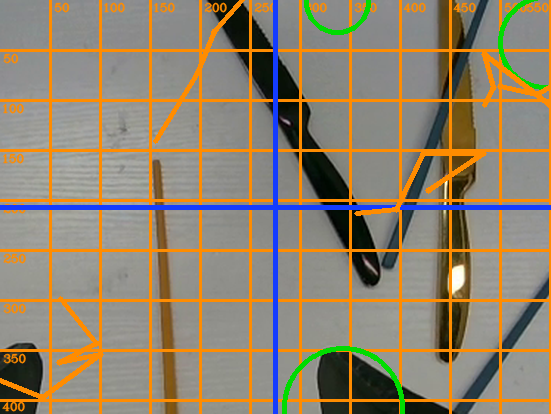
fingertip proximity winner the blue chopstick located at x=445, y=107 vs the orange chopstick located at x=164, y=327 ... The orange chopstick
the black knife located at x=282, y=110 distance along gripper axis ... 0.201 metres
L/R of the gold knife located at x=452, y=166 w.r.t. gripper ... Right
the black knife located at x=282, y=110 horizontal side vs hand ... Right
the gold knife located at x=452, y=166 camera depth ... 0.322 metres
